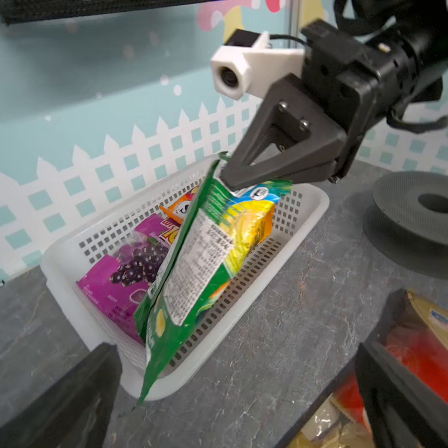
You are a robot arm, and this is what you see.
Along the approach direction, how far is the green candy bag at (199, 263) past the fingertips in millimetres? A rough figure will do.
68
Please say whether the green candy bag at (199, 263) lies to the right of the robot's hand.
No
